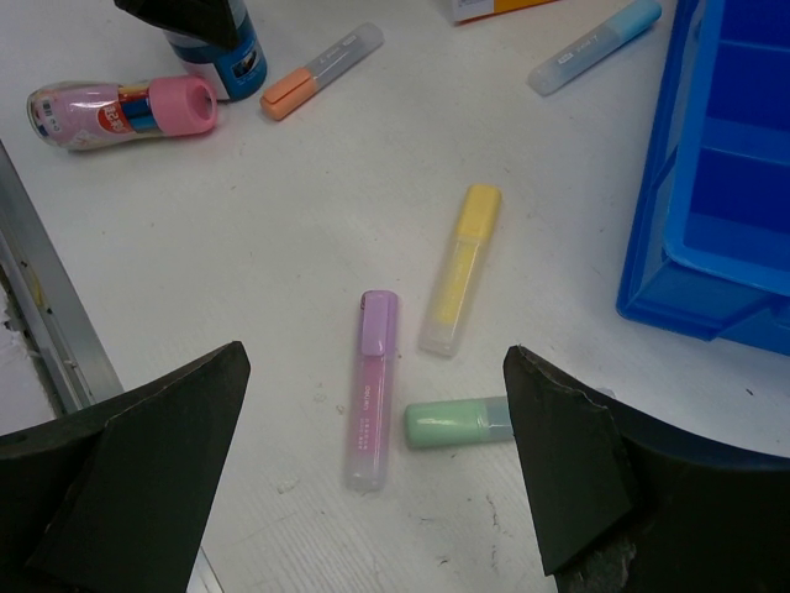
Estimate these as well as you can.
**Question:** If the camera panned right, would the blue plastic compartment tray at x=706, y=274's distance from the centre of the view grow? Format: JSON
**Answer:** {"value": "no"}

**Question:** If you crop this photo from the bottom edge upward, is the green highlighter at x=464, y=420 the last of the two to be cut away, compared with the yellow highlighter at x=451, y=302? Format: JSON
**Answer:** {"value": "no"}

